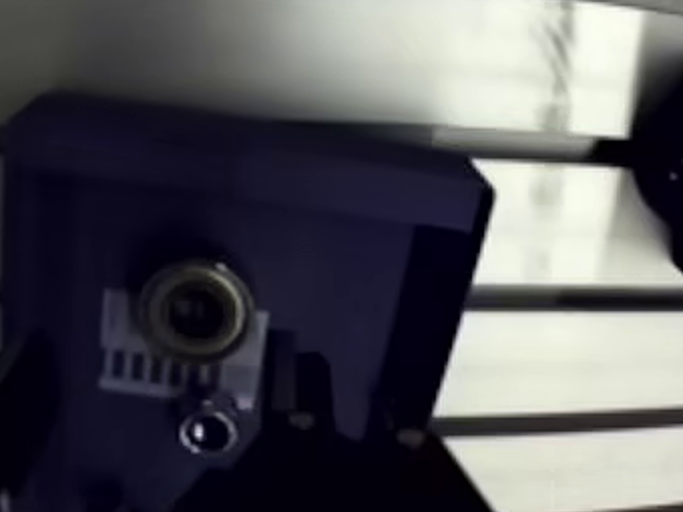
What's the camera-distance offset of the point at (481, 400) beyond the point at (197, 219), in cm? No need to be exact. Return JSON.
=> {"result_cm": 4}
What's the camera-distance offset of the point at (79, 424) beyond the point at (91, 135), in cm? No need to be exact. Return JSON.
=> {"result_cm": 6}
Length of the straight line joining the point at (91, 135) and the point at (79, 424), in cm? No need to be exact. Return JSON.
=> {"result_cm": 11}
Can you estimate how far the point at (481, 400) is from the point at (107, 462), in cm? No need to be exact. Return JSON.
=> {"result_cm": 13}
